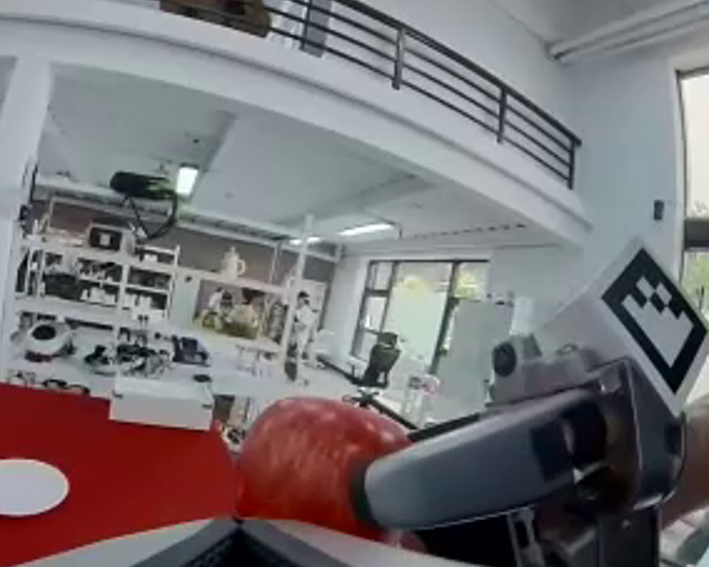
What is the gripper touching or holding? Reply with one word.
Apple
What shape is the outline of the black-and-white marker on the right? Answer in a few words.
A square, tilted
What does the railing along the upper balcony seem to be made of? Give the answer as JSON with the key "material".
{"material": "metal"}
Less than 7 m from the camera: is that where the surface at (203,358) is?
yes
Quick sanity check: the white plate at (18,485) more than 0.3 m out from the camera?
yes
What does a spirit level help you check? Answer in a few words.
Whether a surface is level
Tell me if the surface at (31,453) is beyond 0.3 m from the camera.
yes
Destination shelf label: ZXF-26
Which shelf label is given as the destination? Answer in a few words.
ZXF-26
